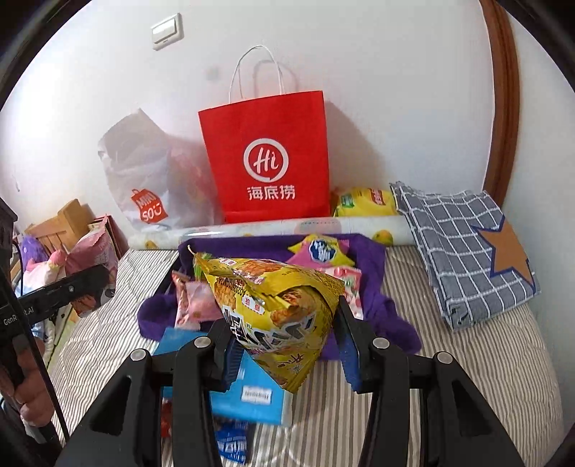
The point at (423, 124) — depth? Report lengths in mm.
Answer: ~378 millimetres
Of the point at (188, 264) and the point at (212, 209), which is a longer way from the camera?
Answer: the point at (212, 209)
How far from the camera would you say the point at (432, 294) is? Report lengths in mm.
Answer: ~288 millimetres
